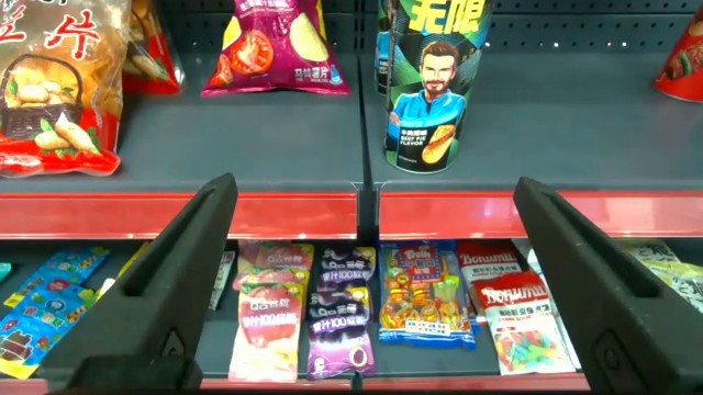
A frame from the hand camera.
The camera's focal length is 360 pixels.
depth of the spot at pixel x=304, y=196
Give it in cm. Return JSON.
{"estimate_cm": 28.3}
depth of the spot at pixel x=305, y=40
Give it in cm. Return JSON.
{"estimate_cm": 38.3}
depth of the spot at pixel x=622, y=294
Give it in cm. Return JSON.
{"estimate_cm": 7.8}
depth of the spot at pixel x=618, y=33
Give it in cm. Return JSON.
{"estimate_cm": 50.0}
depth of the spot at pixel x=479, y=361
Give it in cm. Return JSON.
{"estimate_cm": 58.8}
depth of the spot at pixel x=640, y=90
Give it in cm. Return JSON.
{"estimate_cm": 42.5}
